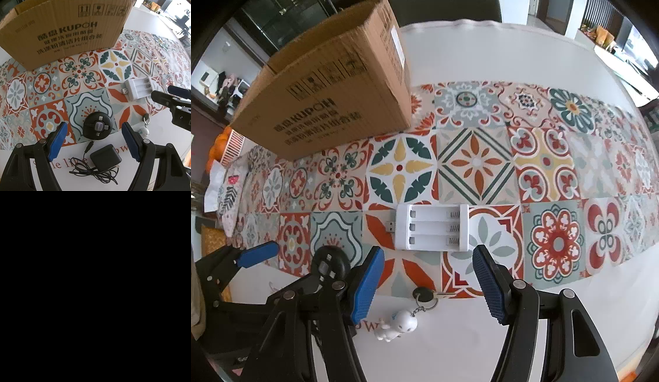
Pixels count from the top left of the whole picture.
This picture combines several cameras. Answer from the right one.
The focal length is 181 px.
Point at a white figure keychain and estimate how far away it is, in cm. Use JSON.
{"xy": [399, 323], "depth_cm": 14.8}
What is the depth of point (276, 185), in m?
0.252
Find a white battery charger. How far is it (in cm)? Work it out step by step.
Pixel: (431, 228)
Edges: (394, 227), (469, 228)
Apparent size = √((469 − 394)² + (228 − 227)²) = 75 px
True size ≈ 7.4 cm
Distance = focal length × true size ÷ apparent size = 181 × 7.4 ÷ 75 = 17.9 cm
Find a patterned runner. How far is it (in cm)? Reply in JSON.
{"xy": [557, 165], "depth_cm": 17.9}
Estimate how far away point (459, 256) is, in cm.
17.8
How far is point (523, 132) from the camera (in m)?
0.194
